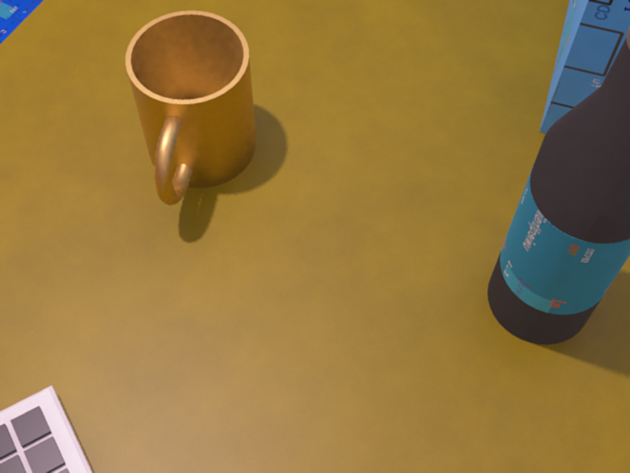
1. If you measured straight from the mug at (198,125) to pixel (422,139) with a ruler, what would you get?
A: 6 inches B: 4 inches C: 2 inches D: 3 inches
A
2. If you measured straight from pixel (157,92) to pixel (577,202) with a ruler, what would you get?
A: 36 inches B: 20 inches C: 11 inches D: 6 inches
C
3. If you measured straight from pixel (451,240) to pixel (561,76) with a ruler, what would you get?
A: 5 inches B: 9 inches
A
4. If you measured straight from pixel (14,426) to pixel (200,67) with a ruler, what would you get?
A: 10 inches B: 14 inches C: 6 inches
A
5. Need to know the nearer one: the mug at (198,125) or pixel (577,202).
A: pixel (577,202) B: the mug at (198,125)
A
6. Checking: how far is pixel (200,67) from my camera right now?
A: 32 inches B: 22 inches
B
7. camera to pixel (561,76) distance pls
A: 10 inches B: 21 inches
B
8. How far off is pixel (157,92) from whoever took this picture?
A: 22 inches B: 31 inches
A
